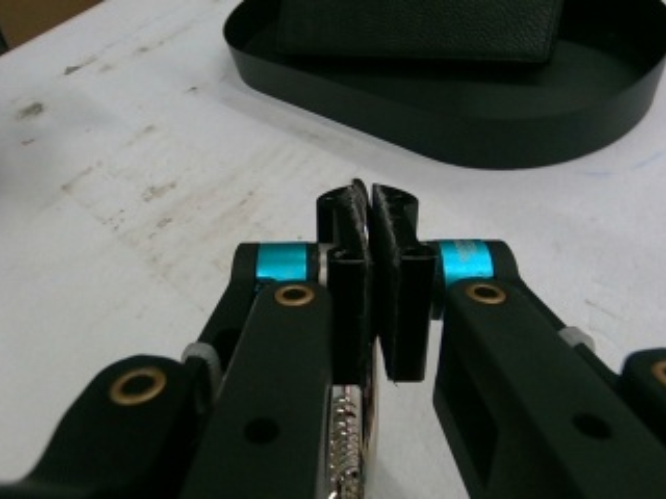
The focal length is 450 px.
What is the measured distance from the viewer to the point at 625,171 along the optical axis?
20.6 cm

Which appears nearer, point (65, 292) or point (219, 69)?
point (65, 292)

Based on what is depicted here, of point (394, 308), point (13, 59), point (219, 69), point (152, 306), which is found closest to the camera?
point (394, 308)

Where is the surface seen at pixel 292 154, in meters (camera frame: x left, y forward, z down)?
(0.024, 0.265, -0.056)

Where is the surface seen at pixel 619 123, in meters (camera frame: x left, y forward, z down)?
(-0.132, 0.210, -0.058)

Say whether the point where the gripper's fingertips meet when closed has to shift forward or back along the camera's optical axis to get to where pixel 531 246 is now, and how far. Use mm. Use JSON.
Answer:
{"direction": "forward", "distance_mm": 78}

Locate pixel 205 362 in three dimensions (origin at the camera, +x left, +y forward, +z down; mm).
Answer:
(19, 68, 17)

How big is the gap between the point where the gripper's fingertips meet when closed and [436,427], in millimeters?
71

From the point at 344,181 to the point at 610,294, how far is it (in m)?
0.13

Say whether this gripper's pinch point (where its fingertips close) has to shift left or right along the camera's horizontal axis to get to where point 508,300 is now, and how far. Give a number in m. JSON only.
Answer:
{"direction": "right", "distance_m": 0.022}

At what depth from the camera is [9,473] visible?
0.17 m

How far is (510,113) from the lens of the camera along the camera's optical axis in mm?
250

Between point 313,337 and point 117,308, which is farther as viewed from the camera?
point 117,308

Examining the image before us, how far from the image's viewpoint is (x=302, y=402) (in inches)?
2.12

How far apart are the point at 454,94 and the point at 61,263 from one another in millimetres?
245

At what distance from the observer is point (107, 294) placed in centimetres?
22.3

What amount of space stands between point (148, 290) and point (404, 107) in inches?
6.09

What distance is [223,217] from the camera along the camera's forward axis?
24.2 centimetres

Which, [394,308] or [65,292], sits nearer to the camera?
[394,308]

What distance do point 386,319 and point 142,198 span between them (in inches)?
8.65

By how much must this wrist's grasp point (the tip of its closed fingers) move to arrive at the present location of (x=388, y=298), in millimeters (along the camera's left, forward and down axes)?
(-4, -21, 3)

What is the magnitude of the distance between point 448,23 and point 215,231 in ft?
0.61

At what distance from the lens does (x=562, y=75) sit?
0.26 metres

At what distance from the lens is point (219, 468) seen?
0.05 metres

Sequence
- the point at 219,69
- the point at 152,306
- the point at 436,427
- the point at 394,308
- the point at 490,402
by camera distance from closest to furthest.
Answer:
the point at 490,402 < the point at 394,308 < the point at 436,427 < the point at 152,306 < the point at 219,69

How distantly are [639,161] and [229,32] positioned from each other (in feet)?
0.93

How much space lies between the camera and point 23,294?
0.776 ft
